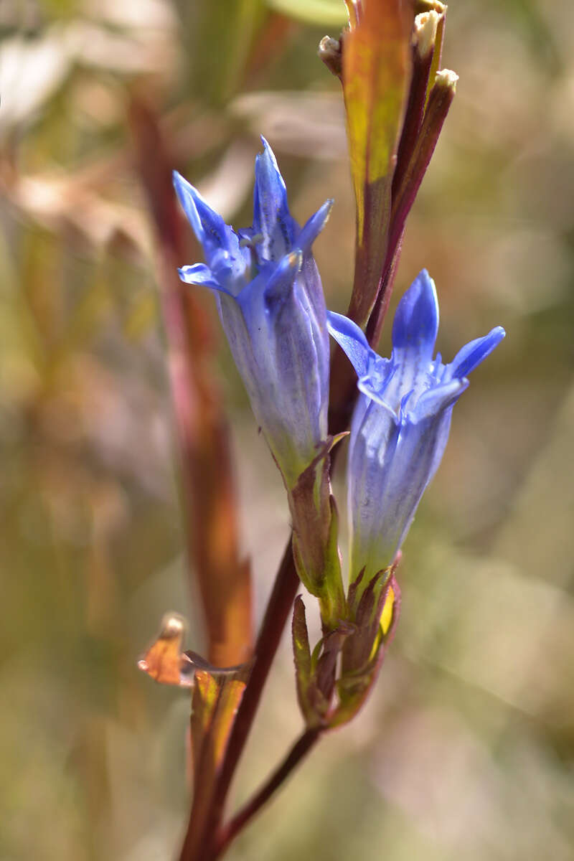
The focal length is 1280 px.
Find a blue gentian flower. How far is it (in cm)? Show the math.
Location: (270, 311)
Opposite edges: (262, 138), (306, 466)
Apparent size = √((306 − 262)² + (466 − 138)²) = 331 px
Actual size ≈ 3.2 cm
Depth = focal length × actual size / apparent size = 1280 × 3.2 / 331 = 12.4 cm
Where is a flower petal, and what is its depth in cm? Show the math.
Location: (214, 237)
Opposite edges: (175, 171), (242, 285)
Apparent size = √((242 − 175)² + (285 − 171)²) = 132 px
Actual size ≈ 1.3 cm
Depth = focal length × actual size / apparent size = 1280 × 1.3 / 132 = 12.6 cm
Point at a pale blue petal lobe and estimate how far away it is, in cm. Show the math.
Location: (271, 208)
Opposite edges: (262, 137), (276, 259)
Apparent size = √((276 − 262)² + (259 − 137)²) = 123 px
Actual size ≈ 1.2 cm
Depth = focal length × actual size / apparent size = 1280 × 1.2 / 123 = 12.5 cm
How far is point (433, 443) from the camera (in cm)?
12.8
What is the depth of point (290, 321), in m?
0.123
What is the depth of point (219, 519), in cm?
17.6
